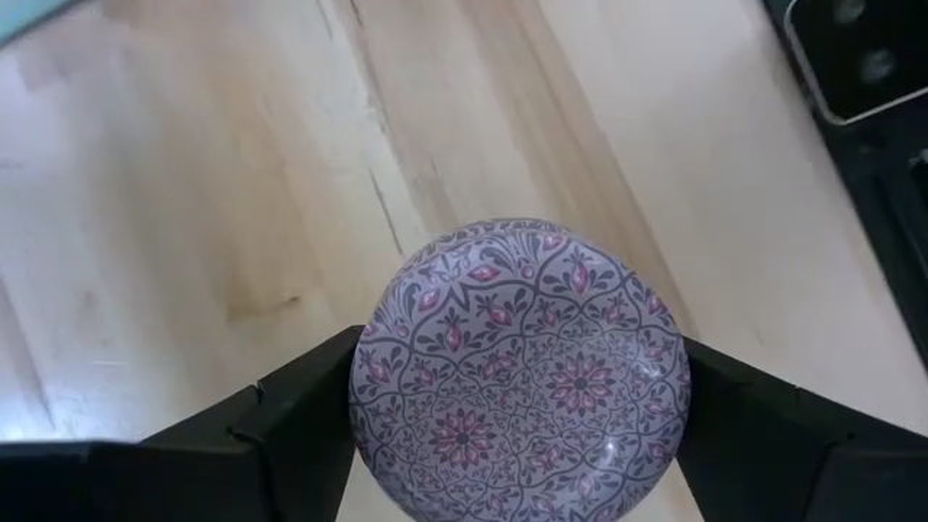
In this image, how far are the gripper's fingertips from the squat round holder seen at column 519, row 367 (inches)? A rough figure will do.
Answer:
Distance is 1 inch.
